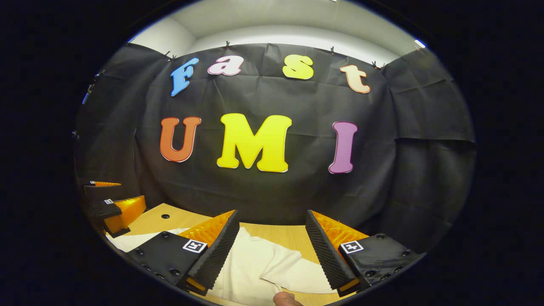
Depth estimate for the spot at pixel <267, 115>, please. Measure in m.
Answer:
About 0.692 meters
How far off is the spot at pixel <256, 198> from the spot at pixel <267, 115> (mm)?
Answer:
About 506 millimeters
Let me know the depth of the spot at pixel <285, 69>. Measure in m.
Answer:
About 0.711 meters
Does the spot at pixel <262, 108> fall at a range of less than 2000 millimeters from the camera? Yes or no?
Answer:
Yes
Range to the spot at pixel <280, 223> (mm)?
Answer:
About 719 millimeters
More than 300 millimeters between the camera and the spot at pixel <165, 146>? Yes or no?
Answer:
Yes
